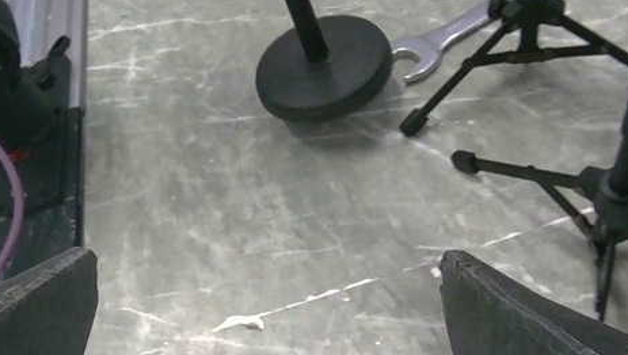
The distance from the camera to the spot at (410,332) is 36.9 centimeters.
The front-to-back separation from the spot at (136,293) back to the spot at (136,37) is 18.7 centimeters.
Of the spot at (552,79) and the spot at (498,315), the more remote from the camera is the spot at (552,79).
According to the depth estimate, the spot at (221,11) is 60.8 centimeters from the camera.
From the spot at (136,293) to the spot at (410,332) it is 20.3 centimeters.
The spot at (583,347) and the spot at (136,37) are 60.7 centimeters apart.
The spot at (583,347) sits 8.4 centimeters from the camera.
